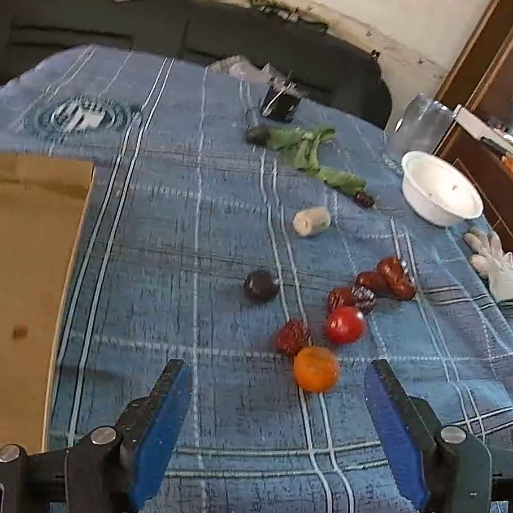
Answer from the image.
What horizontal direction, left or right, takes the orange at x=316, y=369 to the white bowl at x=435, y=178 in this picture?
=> right
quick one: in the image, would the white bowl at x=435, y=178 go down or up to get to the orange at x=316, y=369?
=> down
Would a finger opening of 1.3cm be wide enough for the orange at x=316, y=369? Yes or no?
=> No.
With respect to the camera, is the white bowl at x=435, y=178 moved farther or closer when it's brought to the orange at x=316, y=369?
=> closer
